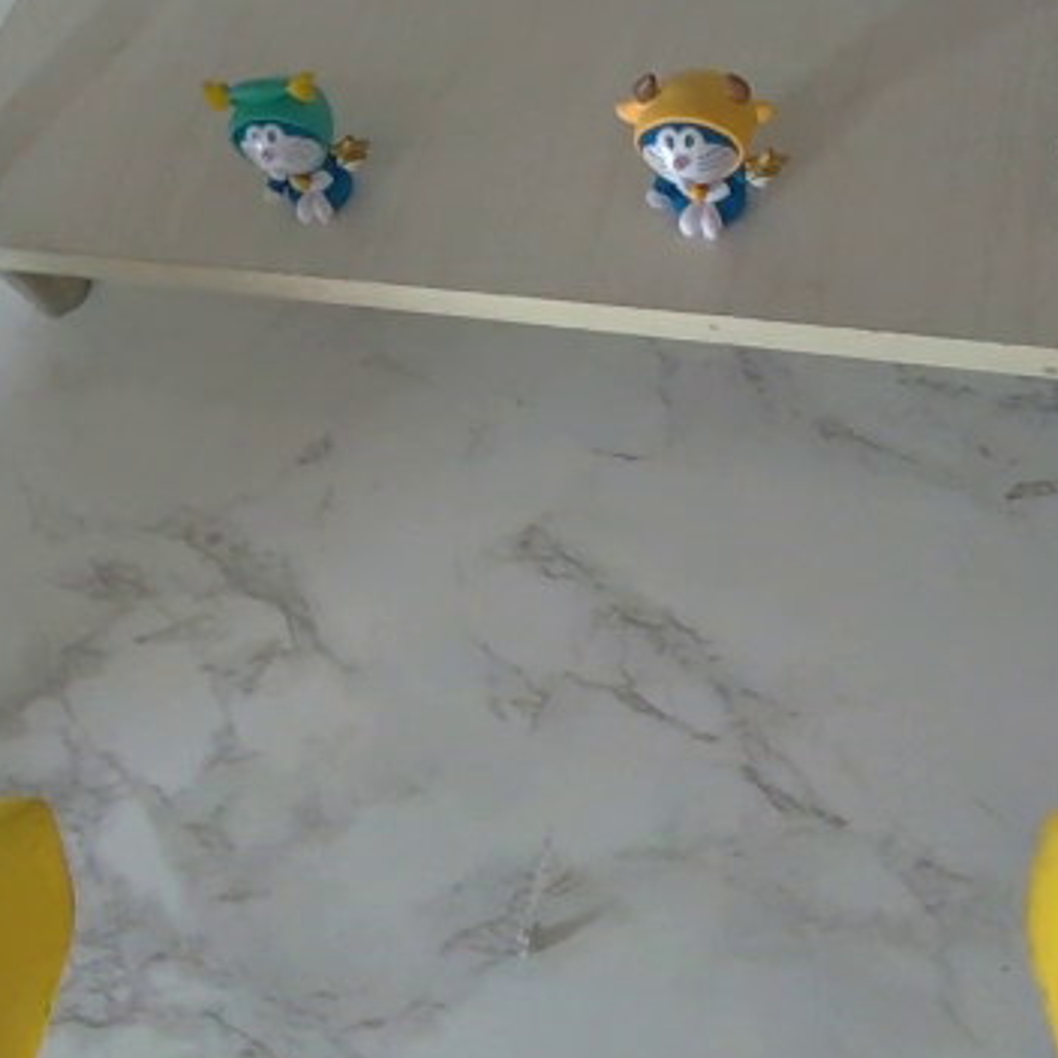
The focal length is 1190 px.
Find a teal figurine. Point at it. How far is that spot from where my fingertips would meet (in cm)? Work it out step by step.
Where the fingertips would meet: pixel (548, 866), depth ≈ 9.3 cm
Teal figurine: pixel (284, 115), depth ≈ 32.3 cm
Forward = object depth - fingertip depth = 32.3 - 9.3 = 23.0 cm
Right of the fingertips ≈ -7.1 cm
Down from the fingertips ≈ -11.6 cm
Total distance = √(forward² + right² + down²) = √(23.0² + (-7.1)² + (-11.6)²) = 26.7 cm
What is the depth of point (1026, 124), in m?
0.305
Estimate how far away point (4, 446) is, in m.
0.439
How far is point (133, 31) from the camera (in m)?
0.422
